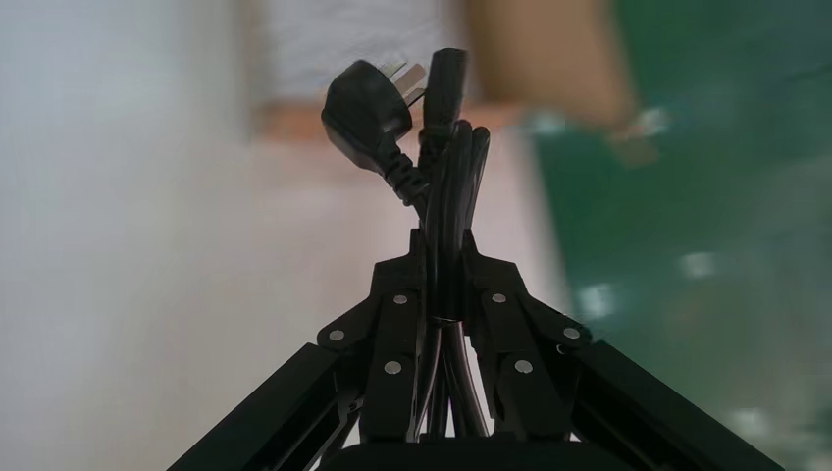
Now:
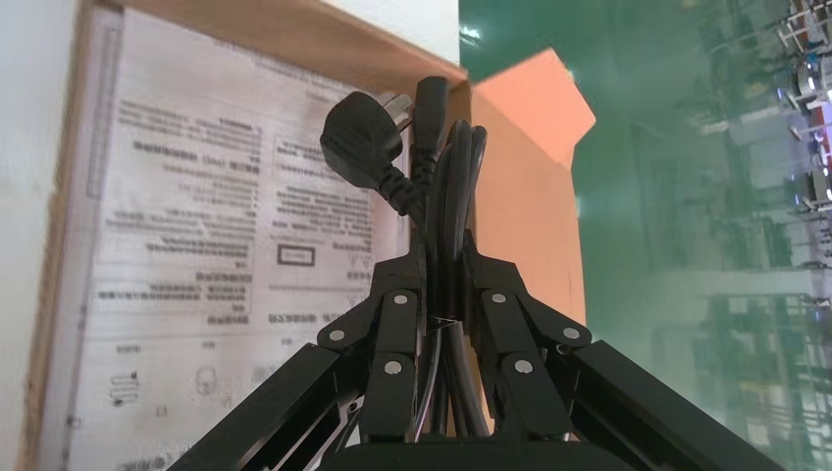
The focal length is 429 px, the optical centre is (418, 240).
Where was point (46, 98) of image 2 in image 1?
out of view
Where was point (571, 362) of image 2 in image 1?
on the gripper
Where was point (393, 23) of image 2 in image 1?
out of view
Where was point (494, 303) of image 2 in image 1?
on the gripper
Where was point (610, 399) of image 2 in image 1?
on the gripper
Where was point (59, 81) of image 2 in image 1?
out of view
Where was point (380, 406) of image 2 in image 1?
on the gripper
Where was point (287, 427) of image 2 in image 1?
on the gripper
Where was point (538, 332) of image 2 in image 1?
on the gripper
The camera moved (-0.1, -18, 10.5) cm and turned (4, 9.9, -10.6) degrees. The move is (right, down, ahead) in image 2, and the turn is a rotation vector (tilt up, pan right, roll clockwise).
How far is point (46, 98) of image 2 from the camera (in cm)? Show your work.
Same point in image 1: out of view, so can't triangulate
Estimated depth ≈ 16.5 cm
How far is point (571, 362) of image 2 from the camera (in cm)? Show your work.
Same point in image 1: it moves with the camera, so can't triangulate
Estimated depth ≈ 9.3 cm
